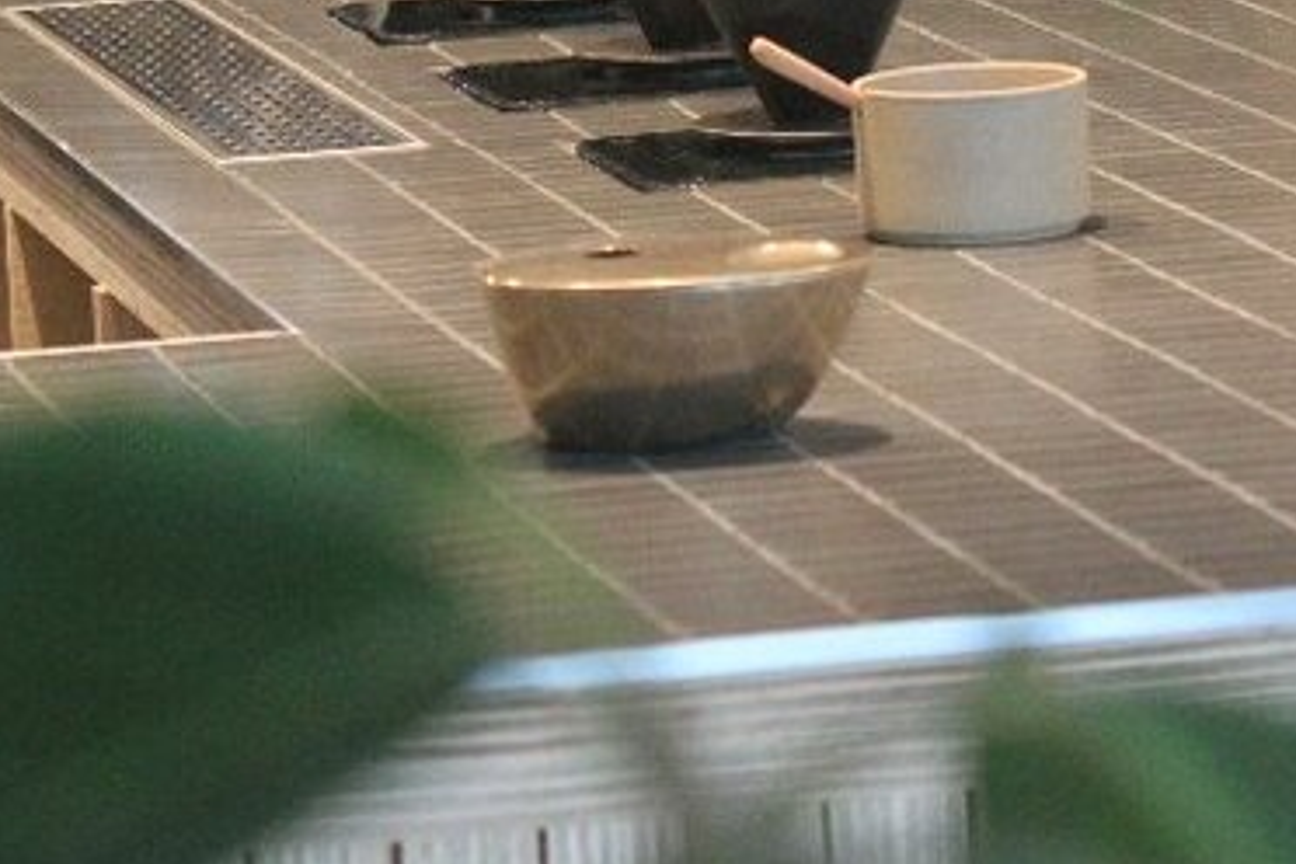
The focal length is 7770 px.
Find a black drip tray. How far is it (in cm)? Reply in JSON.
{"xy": [214, 81], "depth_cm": 383.3}
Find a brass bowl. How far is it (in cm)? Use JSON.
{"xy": [670, 336], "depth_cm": 284.9}
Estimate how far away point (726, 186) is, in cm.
348.4
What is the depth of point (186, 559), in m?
1.409
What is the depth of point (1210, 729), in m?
1.410
